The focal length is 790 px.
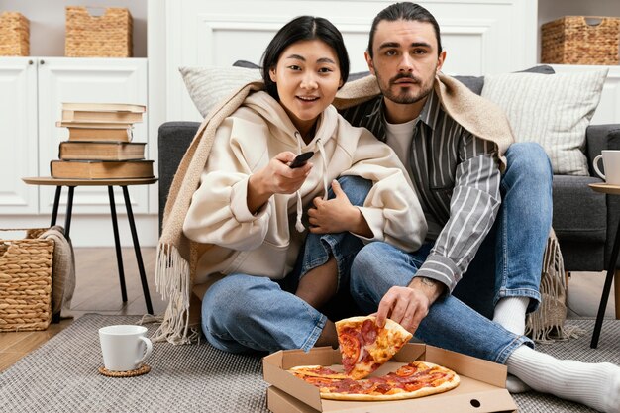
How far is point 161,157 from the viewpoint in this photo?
2152mm

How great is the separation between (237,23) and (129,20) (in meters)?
0.58

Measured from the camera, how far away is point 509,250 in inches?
62.7

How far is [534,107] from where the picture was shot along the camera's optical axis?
2.45 metres

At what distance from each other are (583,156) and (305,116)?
3.76 feet

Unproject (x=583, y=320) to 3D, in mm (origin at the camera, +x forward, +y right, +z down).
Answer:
(2102, 732, 304)

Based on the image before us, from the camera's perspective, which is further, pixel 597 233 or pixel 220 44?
pixel 220 44

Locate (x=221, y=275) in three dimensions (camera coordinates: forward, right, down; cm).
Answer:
(172, -19, 15)

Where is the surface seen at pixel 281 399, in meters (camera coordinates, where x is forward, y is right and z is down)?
(1.24, -0.04, 0.30)

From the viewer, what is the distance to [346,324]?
4.33 feet

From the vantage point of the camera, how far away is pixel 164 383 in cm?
148

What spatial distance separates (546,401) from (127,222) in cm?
287

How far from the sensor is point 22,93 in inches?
148

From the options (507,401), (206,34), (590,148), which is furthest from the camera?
(206,34)

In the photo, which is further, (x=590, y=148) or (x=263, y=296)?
(x=590, y=148)

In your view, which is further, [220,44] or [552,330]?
[220,44]

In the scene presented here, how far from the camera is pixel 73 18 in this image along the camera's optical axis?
379 centimetres

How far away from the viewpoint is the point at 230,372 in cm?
156

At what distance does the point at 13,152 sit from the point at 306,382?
3.04 meters

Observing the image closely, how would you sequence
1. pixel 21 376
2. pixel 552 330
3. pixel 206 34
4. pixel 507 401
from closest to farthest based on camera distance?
pixel 507 401 → pixel 21 376 → pixel 552 330 → pixel 206 34

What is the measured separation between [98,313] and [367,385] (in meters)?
1.16

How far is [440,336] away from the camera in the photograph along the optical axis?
144 centimetres

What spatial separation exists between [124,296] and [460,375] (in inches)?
54.4
